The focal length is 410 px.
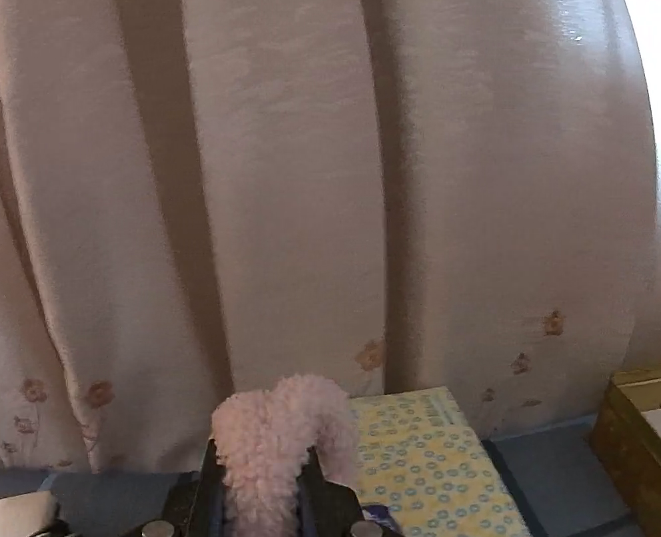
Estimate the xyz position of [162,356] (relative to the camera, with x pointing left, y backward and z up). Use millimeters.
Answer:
(94, -213, -48)

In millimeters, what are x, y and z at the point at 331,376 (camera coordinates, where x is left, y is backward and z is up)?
(-1, -231, -62)

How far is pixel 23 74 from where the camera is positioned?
5.10 inches

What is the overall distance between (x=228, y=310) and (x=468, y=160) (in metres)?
0.15

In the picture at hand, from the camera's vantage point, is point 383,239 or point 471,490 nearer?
point 471,490

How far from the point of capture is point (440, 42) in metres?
0.19

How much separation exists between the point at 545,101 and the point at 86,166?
0.24m

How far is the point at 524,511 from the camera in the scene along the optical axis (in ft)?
0.64

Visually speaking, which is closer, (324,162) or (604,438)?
(324,162)

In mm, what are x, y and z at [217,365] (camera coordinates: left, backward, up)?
(65, -227, -56)

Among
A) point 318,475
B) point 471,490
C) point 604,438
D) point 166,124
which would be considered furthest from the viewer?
point 604,438

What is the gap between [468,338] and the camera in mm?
243

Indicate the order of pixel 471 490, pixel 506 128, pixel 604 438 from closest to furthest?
pixel 471 490 → pixel 506 128 → pixel 604 438

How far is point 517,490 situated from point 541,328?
0.10 meters

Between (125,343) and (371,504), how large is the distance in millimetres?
152

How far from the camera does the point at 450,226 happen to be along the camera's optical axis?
0.715 feet

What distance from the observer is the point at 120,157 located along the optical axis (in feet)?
0.56

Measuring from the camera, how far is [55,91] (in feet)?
0.47

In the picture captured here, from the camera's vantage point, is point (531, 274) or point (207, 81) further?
point (531, 274)

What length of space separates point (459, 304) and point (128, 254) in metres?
0.18

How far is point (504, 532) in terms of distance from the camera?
13.0 centimetres

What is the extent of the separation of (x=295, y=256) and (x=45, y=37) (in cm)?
16.5

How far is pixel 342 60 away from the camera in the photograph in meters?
0.17
